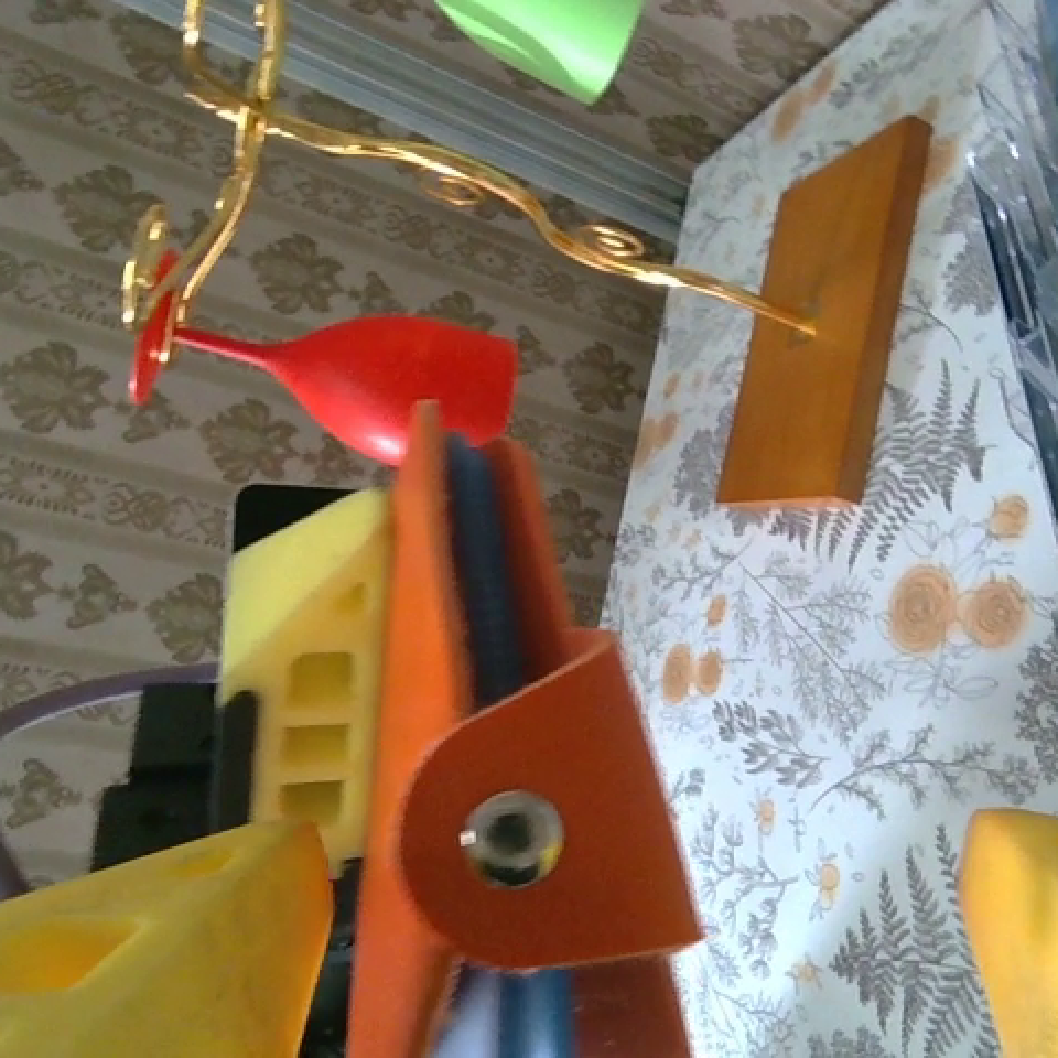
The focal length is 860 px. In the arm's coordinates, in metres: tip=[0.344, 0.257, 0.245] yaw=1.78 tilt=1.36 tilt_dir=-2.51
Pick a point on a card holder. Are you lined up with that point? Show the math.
Card holder: at (519, 882)
Going straight down, the gripper lands: right of the image
Offset right in the image ≈ -0.007 m
Offset up in the image ≈ -0.003 m
Image right, in the arm's axes = (cos(yaw), sin(yaw)) = (cos(1.78), sin(1.78)) = (-0.208, 0.978)
Image up, in the arm's axes = (-sin(yaw), cos(yaw)) = (-0.978, -0.208)
Move = offset right * image right + offset up * image up = -0.007 * (-0.208, 0.978) + (-0.003) * (-0.978, -0.208) = (0.004, -0.006) m
Target = tip + move = (0.344, 0.257) + (0.004, -0.006) = (0.348, 0.251) m
Length of the move = sqrt(0.004^2 + (-0.006)^2) = 0.007 m
Lined up (within 0.02 m)? 0.007 < 0.02, so yes
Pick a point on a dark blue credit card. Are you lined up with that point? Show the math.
Dark blue credit card: at (479, 541)
Going straight down, the gripper lands: right of the image
Offset right in the image ≈ -0.007 m
Offset up in the image ≈ 0.040 m
Image right, in the arm's axes = (cos(yaw), sin(yaw)) = (cos(1.78), sin(1.78)) = (-0.208, 0.978)
Image up, in the arm's axes = (-sin(yaw), cos(yaw)) = (-0.978, -0.208)
Move = offset right * image right + offset up * image up = -0.007 * (-0.208, 0.978) + 0.040 * (-0.978, -0.208) = (-0.038, -0.015) m
Target = tip + move = (0.344, 0.257) + (-0.038, -0.015) = (0.306, 0.242) m
Length of the move = sqrt((-0.038)^2 + (-0.015)^2) = 0.041 m
Lined up (within 0.02 m)? 0.041 >= 0.02, so no
